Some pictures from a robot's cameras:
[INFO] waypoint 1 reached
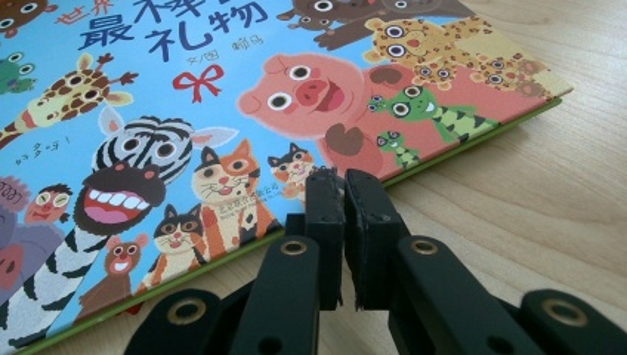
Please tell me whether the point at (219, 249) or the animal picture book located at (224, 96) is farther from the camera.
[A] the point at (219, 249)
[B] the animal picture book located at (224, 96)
B
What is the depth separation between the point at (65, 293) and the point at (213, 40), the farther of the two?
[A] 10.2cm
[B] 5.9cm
B
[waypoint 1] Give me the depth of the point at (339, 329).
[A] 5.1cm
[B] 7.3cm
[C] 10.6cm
C
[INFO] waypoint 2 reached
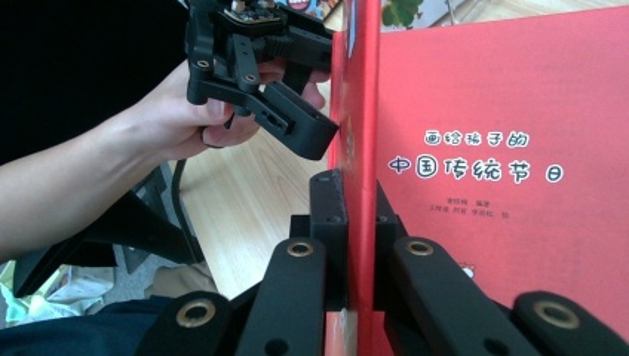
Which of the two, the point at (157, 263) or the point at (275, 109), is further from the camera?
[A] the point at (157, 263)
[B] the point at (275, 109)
A
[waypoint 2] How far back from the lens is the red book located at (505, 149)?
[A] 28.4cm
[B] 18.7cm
B
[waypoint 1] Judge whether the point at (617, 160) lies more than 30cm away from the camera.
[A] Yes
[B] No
B
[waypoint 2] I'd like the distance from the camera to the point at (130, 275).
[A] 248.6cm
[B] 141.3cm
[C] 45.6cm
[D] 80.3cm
B
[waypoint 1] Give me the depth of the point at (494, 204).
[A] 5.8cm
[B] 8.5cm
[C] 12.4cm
C
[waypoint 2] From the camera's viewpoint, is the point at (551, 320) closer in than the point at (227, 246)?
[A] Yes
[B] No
A
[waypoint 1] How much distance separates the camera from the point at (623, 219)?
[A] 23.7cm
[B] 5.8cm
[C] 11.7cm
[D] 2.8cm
C
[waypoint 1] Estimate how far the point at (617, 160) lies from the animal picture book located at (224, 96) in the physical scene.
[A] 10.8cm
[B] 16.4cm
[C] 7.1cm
B
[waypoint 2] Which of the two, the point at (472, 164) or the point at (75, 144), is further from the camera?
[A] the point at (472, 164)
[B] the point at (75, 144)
B
